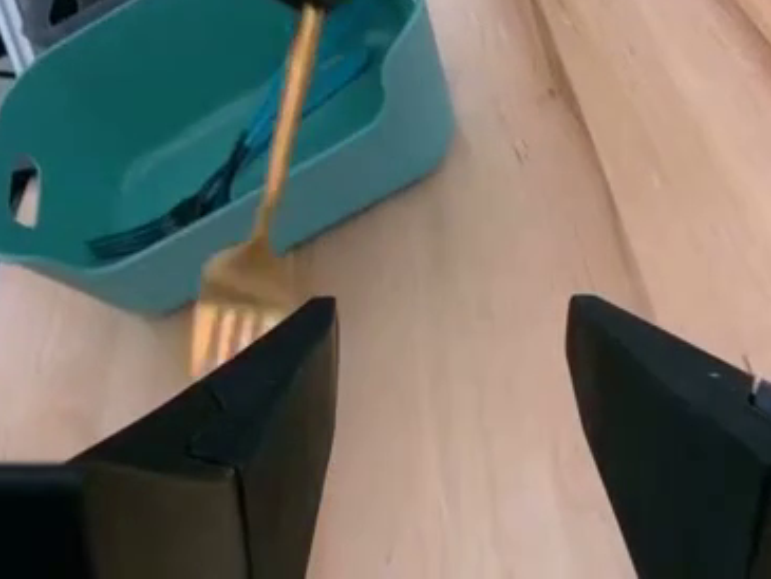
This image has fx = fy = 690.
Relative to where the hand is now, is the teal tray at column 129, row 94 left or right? That's left.
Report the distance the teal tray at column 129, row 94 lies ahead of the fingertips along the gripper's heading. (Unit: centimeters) Close to 26.5 cm.
